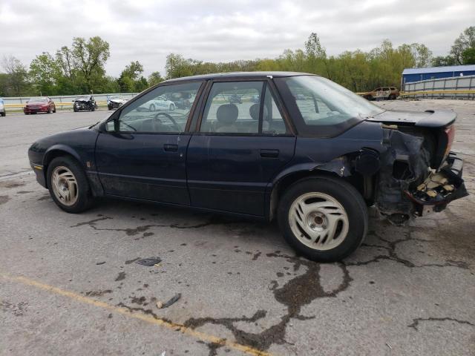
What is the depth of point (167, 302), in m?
2.580
